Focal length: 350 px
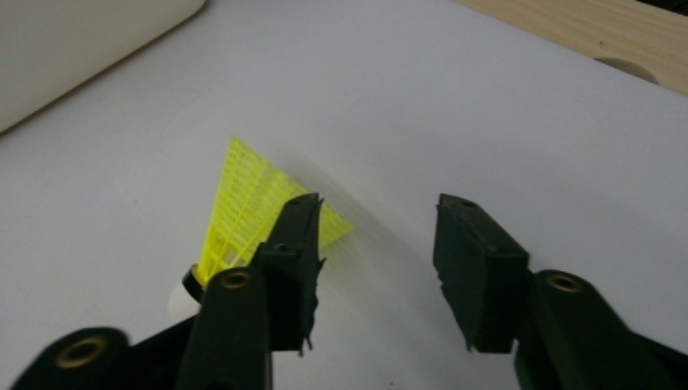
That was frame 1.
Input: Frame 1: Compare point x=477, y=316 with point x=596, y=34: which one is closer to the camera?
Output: point x=477, y=316
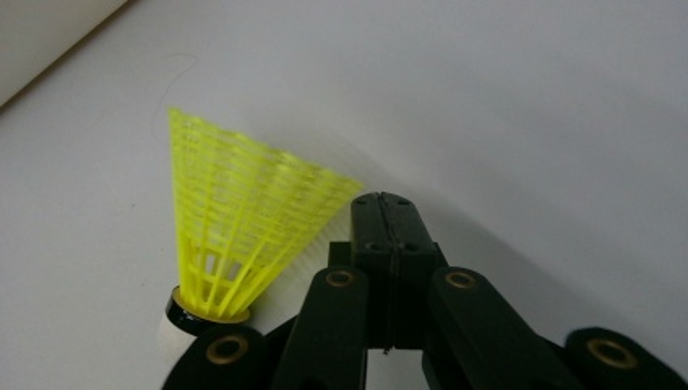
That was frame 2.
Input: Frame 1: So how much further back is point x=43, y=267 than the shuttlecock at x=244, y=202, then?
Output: 72 millimeters
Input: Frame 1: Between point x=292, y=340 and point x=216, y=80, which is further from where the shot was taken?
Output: point x=216, y=80
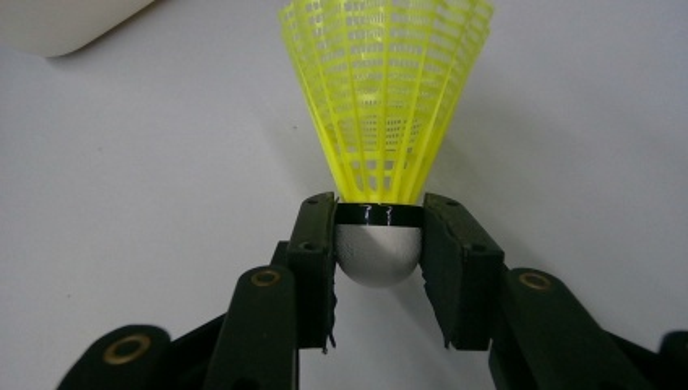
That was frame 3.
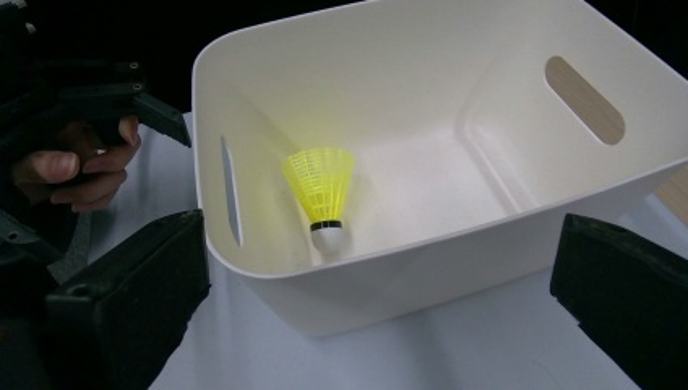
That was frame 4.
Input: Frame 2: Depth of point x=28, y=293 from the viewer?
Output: 159 millimeters
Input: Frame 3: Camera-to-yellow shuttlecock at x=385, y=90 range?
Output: 78 millimeters
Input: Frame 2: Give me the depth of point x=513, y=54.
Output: 144 millimeters
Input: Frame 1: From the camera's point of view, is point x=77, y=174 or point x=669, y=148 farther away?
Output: point x=77, y=174
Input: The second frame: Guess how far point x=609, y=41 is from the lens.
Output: 136 millimeters
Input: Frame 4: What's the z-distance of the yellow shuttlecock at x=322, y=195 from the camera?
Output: 288 millimeters
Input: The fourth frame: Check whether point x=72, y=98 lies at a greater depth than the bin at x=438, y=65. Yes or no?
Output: no
